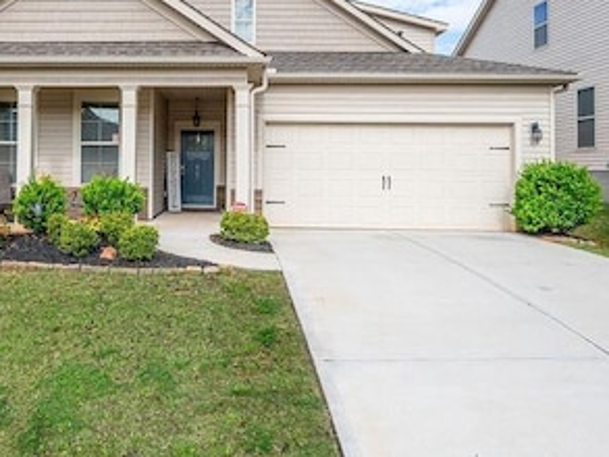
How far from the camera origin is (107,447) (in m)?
3.02

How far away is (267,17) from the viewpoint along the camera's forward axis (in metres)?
13.1

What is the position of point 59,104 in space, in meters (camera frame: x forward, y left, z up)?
(10.57, 5.37, 2.68)

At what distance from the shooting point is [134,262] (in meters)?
6.63

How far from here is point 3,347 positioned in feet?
13.6

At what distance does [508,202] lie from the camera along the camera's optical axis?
11385 millimetres

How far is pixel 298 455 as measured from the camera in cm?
313

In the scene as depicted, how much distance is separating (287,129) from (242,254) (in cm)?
386

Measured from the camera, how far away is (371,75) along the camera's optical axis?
10506mm

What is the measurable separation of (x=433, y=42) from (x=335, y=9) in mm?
5398

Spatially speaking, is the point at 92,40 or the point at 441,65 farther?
the point at 441,65

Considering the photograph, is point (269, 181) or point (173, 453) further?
point (269, 181)

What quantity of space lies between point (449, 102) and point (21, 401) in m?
9.73

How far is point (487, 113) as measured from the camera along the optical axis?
11.2 meters

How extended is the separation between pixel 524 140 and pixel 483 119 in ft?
2.94

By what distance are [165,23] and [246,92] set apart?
7.31 ft

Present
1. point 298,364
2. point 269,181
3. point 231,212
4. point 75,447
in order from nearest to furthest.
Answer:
point 75,447 < point 298,364 < point 231,212 < point 269,181

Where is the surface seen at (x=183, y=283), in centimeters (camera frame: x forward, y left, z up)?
(604, 141, -62)

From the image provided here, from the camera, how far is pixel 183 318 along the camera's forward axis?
499cm

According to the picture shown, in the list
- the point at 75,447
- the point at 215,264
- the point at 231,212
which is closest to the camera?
the point at 75,447

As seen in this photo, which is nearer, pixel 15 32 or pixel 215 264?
pixel 215 264

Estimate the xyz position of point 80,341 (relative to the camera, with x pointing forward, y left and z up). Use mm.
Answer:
(4345, 1908, -952)

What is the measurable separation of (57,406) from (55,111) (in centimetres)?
898
